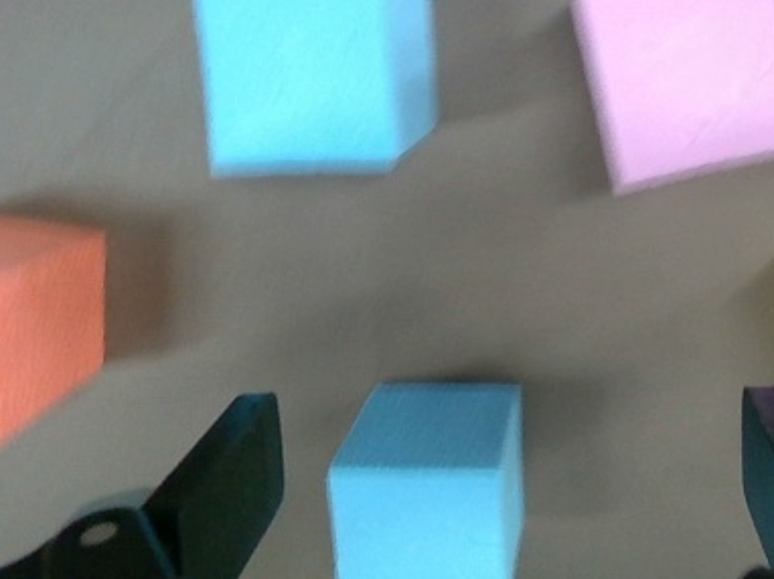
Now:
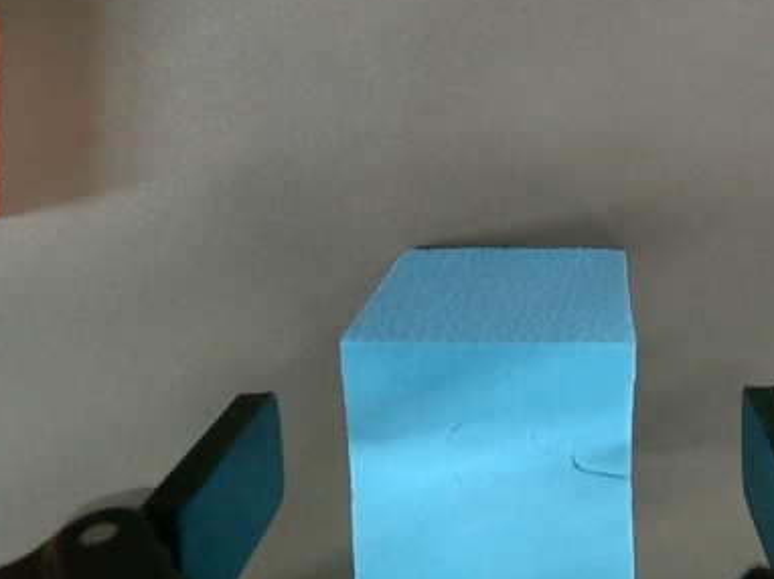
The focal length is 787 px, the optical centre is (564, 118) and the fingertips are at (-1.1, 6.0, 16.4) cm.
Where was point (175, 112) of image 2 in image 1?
[221, 297]
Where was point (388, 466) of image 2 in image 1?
[358, 545]
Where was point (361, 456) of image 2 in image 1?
[342, 542]
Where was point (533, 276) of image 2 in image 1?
[454, 411]
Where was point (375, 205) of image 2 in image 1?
[355, 353]
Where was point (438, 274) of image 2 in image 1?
[394, 409]
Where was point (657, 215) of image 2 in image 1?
[539, 361]
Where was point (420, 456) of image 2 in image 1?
[376, 538]
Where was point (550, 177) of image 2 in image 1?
[468, 337]
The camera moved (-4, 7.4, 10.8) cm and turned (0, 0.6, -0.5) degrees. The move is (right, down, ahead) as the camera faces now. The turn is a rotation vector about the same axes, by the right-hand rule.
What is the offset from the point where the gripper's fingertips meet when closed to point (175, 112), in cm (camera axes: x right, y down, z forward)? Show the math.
In image 1: (221, 297)
Lens distortion: small
Corrected for the turn = (221, 297) rotated by (0, -0.6, 0.5) degrees = (210, 295)
Disparity in y = 295 - 112 = 183 px
Pixels from centre = 295 - 118 = 177 px
Depth = (focal length * move down - pixels from centre * move ahead) / disparity = (787 * 7.4 - 177 * 10.8) / 183 = (5823.8 - 1911.6) / 183 = 3912.2 / 183 = 21.4 cm
Right of the camera = (x - centre x) * depth / focal length = (175 - 564) * 21.4 / 787 = -10.6 cm
Down from the camera = (y - centre y) * depth / focal length = (112 - 118) * 21.4 / 787 = -0.2 cm
Offset = (right, down, depth) - fingertips = (-10.6, -0.2, 21.4) - (-1.1, 6.0, 16.4) = (-9.5, -6.2, 5.0) cm
Between the fingers? no
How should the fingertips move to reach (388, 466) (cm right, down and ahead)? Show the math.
In image 1: (358, 545)
Lens distortion: too large to triangulate
Estimated depth ≈ 15.5 cm
Right of the camera = (x - centre x) * depth / focal length = (388 - 564) * 15.5 / 787 = -3.5 cm
Down from the camera = (y - centre y) * depth / focal length = (466 - 118) * 15.5 / 787 = 6.9 cm
Offset = (right, down, depth) - fingertips = (-3.5, 6.9, 15.5) - (-1.1, 6.0, 16.4) = (-2.4, 0.9, -0.9) cm
Between the fingers? maybe
